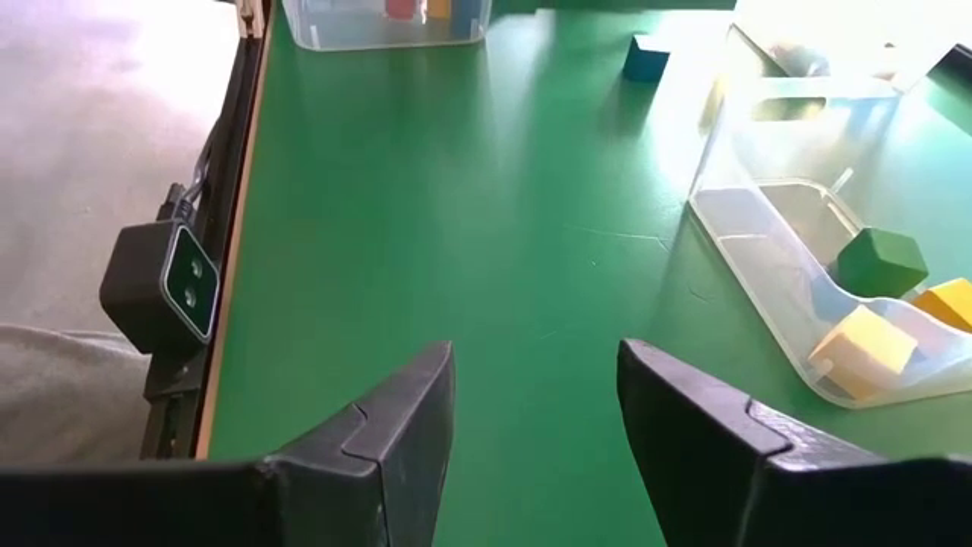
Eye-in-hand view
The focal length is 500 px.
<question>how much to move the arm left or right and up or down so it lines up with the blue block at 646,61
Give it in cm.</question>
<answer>12.3cm to the right, then 8.0cm up</answer>
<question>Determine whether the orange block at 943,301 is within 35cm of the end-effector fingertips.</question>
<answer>yes</answer>
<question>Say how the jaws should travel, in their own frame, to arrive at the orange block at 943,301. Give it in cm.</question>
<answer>23.0cm to the right, then 5.0cm down, then 14.7cm forward</answer>
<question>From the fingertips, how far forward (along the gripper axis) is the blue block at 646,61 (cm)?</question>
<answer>approximately 38.8cm</answer>
